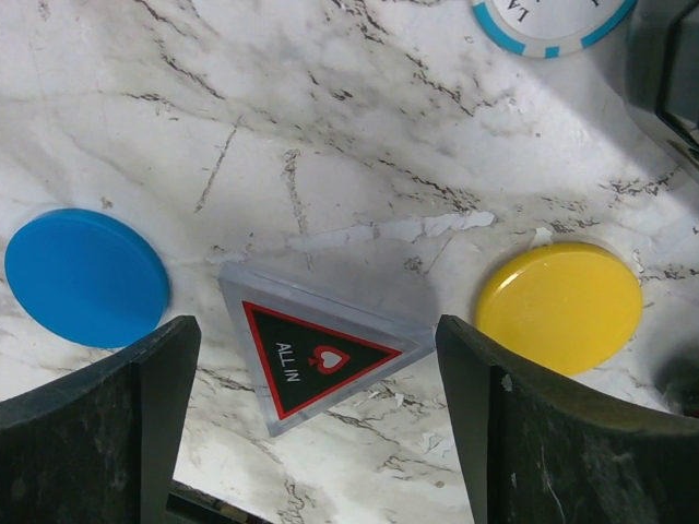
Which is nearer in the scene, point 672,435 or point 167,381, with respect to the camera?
point 672,435

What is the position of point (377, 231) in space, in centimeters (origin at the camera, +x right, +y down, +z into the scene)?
(0.8, -0.9, 14.2)

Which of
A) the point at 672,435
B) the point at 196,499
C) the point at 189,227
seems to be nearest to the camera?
the point at 672,435

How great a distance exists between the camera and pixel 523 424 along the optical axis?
82mm

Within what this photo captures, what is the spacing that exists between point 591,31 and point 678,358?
11.6 centimetres

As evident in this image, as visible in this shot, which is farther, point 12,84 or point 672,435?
point 12,84

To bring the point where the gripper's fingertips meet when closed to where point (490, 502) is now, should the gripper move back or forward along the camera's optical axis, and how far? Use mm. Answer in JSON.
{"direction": "back", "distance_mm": 49}

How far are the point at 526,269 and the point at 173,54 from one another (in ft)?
0.375

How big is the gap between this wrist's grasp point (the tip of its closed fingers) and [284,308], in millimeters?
13

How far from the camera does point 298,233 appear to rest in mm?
142

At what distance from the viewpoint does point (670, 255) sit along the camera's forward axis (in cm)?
14.4

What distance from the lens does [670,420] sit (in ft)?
0.223

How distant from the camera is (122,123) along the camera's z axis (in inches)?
4.97

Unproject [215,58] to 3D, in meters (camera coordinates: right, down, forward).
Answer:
(-0.034, -0.051, 0.118)

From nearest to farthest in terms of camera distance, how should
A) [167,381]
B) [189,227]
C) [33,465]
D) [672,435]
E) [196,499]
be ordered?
[672,435]
[33,465]
[167,381]
[189,227]
[196,499]

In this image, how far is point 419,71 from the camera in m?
0.119

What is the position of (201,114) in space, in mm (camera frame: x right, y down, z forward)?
(-39, -39, 125)

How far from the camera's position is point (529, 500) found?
0.081 m

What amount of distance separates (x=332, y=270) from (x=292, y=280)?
0.53 inches

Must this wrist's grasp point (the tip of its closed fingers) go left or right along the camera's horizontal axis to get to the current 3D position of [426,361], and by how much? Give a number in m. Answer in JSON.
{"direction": "right", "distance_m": 0.037}

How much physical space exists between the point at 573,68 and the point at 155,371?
126 mm

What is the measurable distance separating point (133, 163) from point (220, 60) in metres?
0.039

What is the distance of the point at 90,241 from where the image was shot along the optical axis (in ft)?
0.460

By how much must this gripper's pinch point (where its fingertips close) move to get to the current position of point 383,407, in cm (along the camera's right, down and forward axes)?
(2.2, 3.5, 3.0)

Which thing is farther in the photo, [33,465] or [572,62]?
[572,62]

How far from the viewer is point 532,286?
0.146 metres
